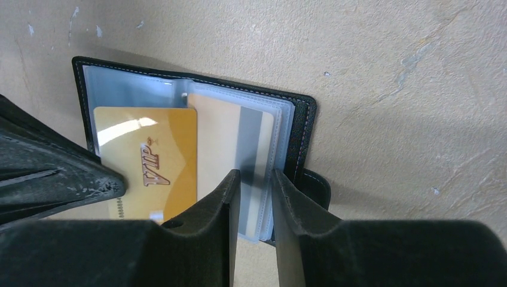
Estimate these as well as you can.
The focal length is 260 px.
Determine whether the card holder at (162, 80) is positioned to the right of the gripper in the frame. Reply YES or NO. NO
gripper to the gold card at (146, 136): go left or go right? My answer: left.
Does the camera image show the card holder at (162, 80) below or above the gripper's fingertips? The card holder at (162, 80) appears above the gripper's fingertips in the camera image.
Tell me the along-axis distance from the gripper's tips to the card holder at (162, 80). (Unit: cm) Estimated 4.7 cm.
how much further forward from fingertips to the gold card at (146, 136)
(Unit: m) 0.020 m in the pointing direction.
